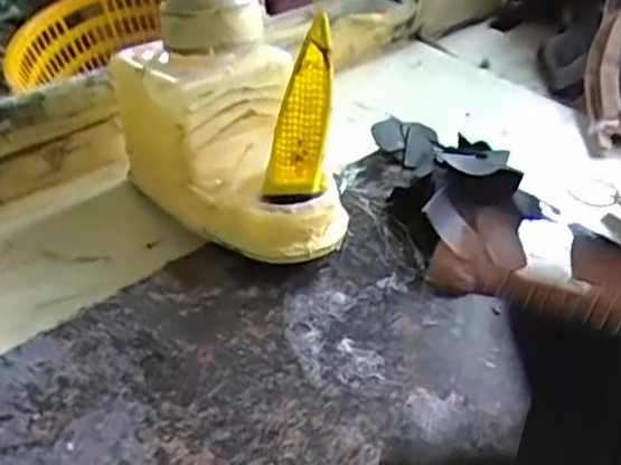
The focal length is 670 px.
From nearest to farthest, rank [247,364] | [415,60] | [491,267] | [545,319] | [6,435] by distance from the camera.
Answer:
1. [545,319]
2. [6,435]
3. [247,364]
4. [491,267]
5. [415,60]

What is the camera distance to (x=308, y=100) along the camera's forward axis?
0.43 m

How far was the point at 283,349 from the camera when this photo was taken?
0.39 m

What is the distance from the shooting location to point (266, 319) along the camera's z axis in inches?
16.18

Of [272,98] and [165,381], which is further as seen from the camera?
[272,98]

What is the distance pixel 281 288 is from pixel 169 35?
198mm

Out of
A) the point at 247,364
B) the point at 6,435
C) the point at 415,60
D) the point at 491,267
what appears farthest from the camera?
the point at 415,60

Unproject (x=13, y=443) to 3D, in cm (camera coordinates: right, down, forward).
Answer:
(-15.0, 10.7, 33.7)

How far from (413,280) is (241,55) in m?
0.19

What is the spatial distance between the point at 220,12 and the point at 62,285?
0.22m

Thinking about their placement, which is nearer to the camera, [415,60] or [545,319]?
[545,319]

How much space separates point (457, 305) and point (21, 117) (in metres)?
0.35

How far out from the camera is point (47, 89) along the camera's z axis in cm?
50.7

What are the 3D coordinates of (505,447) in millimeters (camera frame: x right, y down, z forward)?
(102, 113, 350)

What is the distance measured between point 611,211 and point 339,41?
14.57 inches

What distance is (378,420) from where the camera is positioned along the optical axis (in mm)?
360

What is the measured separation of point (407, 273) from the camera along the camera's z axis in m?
0.45

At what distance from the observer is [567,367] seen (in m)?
0.28

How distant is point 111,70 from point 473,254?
297 millimetres

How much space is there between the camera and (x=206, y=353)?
38.9 centimetres

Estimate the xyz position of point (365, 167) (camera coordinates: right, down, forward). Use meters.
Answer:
(0.043, -0.052, 0.526)

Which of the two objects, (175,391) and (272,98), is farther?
(272,98)

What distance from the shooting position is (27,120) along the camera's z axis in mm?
504
